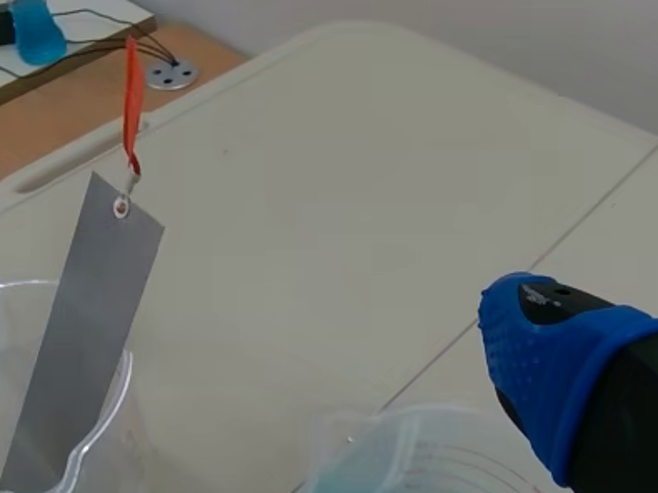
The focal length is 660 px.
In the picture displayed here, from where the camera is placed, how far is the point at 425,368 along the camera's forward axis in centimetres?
31.5

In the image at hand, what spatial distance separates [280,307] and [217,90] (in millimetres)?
204

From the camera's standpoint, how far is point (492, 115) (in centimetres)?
45.1

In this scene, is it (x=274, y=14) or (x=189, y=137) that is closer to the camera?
(x=189, y=137)

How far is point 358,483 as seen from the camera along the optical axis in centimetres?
22.3

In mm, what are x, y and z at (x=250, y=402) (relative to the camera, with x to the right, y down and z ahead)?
(-37, 73, 303)

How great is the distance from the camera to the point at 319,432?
11.49 inches

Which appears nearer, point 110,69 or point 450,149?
point 450,149

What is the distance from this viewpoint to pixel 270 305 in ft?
1.12

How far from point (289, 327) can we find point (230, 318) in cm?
3.1

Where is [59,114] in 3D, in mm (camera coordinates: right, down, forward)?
(-357, -175, 842)

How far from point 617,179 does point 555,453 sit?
1.131 ft

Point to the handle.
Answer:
[130,100]

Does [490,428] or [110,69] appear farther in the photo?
[110,69]

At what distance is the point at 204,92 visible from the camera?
474mm

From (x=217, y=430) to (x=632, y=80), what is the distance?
0.47m

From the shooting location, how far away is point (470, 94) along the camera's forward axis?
1.539 ft

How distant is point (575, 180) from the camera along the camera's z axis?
40.5cm
